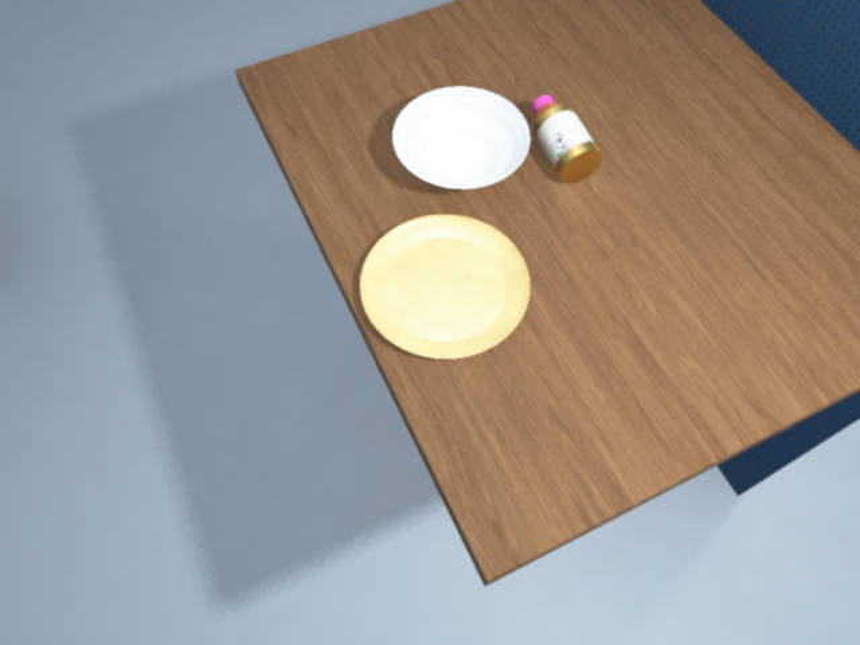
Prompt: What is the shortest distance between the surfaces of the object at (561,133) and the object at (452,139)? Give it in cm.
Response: 2

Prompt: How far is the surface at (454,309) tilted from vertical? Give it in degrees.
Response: 90

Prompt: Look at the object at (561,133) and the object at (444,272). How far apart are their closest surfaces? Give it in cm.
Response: 12

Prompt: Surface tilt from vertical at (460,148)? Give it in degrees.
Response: 89

